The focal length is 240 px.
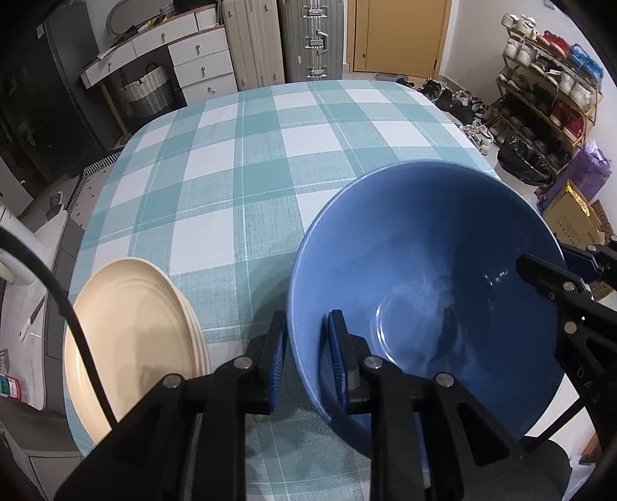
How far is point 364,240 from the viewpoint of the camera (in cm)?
14.9

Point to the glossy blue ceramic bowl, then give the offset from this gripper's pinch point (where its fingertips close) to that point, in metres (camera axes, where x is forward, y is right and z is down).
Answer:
[428, 278], offset (0.035, 0.095, -0.018)

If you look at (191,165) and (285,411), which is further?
(191,165)

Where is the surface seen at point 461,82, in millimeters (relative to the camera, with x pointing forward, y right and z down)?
(1323, 1365, -1531)

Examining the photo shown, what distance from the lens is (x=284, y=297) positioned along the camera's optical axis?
0.674ft

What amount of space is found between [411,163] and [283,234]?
14.4 centimetres

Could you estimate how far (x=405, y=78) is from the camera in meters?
1.500

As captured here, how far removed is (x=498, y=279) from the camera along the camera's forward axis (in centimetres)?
13.7

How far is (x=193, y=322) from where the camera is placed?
15.3 centimetres

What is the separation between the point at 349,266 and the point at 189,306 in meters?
0.124

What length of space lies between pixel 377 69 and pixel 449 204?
213.7cm

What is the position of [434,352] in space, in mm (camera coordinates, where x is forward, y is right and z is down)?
(151, 97, 74)

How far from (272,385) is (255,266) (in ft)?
0.518

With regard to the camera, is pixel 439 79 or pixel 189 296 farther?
pixel 439 79

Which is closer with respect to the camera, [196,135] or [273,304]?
[273,304]

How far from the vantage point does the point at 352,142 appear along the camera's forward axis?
12.16 inches

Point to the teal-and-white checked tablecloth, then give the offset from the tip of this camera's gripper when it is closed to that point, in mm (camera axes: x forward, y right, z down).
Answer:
(247, 162), offset (164, -79, -160)

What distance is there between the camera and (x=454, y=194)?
0.441ft

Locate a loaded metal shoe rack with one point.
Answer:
(548, 100)

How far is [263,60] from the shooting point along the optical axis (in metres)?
0.997

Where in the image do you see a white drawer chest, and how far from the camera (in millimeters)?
(203, 64), 925 millimeters
